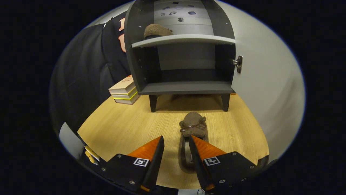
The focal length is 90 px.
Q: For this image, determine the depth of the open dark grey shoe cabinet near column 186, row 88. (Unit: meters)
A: ~0.283 m
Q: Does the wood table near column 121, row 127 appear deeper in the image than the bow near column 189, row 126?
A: Yes
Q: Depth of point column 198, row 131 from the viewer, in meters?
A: ~0.194 m
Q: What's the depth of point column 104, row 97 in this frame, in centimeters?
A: ~73.3 cm
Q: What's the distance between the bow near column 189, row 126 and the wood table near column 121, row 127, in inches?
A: ~10.4 in
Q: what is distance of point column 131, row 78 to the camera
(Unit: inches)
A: ~18.5 in
